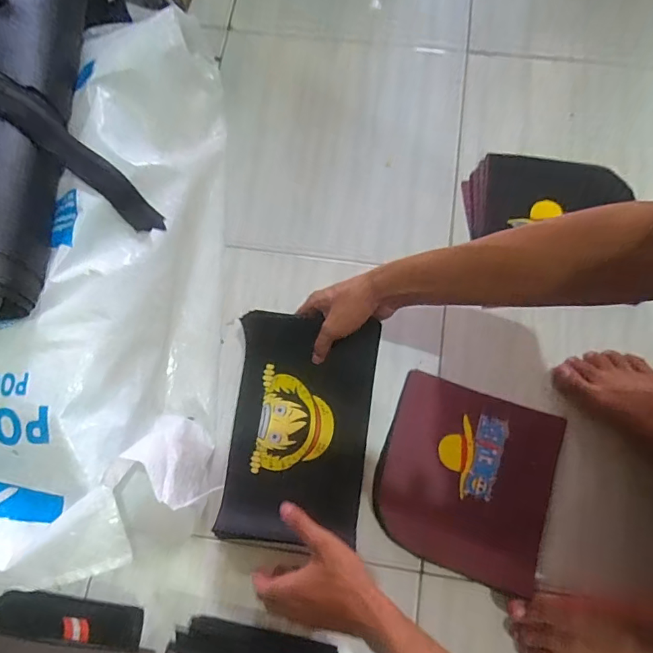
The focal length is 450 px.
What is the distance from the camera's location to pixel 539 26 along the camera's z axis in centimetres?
124.4

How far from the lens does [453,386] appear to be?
1.931 feet

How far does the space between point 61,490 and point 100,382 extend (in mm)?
118

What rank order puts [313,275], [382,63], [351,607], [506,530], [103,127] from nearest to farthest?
[351,607], [506,530], [103,127], [313,275], [382,63]

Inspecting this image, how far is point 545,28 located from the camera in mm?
1221

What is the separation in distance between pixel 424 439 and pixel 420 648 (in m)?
0.250

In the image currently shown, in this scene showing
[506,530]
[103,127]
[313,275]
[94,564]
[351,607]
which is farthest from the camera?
[313,275]

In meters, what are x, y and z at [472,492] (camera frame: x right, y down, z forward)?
(0.180, 0.209, 0.538)

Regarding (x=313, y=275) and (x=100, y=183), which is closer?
(x=100, y=183)

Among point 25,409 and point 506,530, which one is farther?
point 506,530

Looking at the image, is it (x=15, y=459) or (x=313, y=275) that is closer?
(x=15, y=459)

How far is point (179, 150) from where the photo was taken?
641mm

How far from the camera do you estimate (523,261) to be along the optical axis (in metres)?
0.419

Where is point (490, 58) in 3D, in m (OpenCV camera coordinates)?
(0.265, -0.424, 0.787)

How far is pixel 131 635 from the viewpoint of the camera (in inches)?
18.48

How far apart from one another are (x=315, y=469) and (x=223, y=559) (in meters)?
0.157

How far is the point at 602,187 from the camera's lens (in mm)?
714

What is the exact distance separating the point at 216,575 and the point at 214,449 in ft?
0.498

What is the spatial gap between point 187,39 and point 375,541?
73.6 centimetres

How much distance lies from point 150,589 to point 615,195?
0.857 meters

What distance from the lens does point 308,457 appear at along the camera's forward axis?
0.547m

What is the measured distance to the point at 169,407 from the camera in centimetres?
55.9

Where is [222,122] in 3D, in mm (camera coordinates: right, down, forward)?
(-158, -301, 723)
